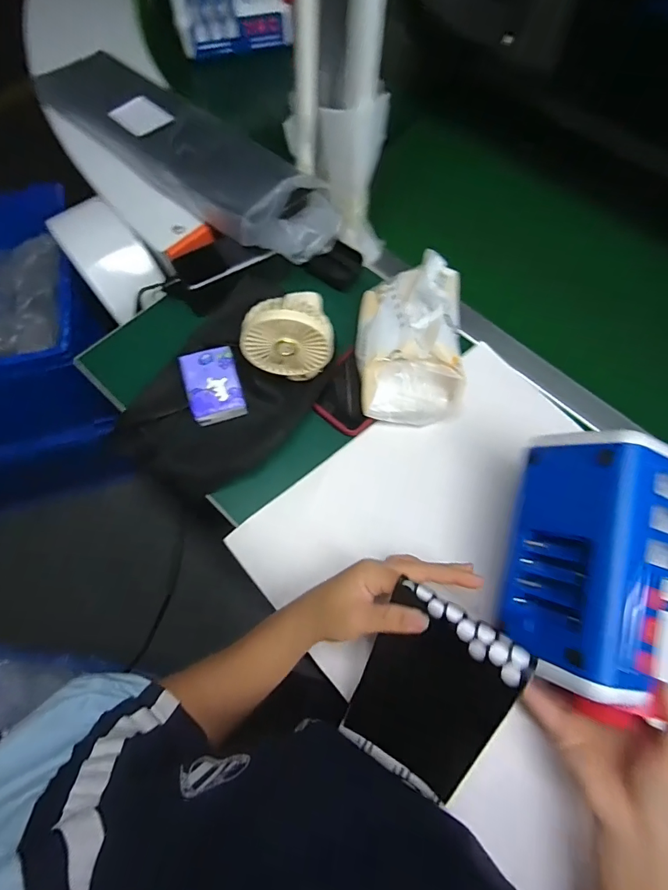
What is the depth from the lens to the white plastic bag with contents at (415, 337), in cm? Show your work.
Edges: (425, 250), (431, 425)
True size across the line of sight: about 18.4 cm
Size in pixels = sqrt((431 - 425)^2 + (425 - 250)^2) = 175 px
Focal length: about 440 px
Depth = focal length * true size / size in pixels = 440 * 18.4 / 175 = 46.3 cm
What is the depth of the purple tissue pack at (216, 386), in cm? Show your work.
Edges: (202, 350), (221, 422)
True size across the line of sight: about 8.0 cm
Size in pixels = sqrt((221 - 202)^2 + (422 - 350)^2) = 74 px
Depth = focal length * true size / size in pixels = 440 * 8.0 / 74 = 47.6 cm
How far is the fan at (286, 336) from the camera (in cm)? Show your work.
Edges: (239, 336), (334, 336)
True size across the line of sight: about 9.7 cm
Size in pixels = 334 - 239 = 95 px
Depth = focal length * true size / size in pixels = 440 * 9.7 / 95 = 44.9 cm
